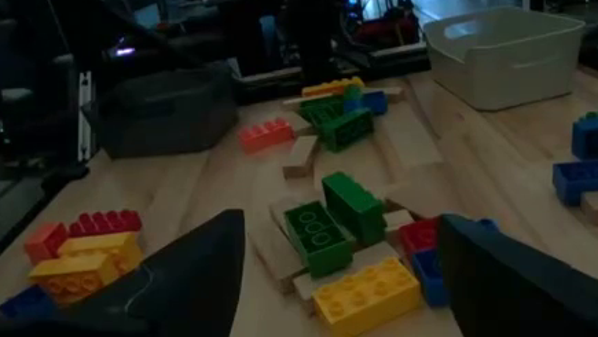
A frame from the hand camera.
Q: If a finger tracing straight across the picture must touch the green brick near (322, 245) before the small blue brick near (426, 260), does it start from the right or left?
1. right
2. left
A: 2
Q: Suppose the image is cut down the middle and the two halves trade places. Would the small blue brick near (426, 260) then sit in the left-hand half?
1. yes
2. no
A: 1
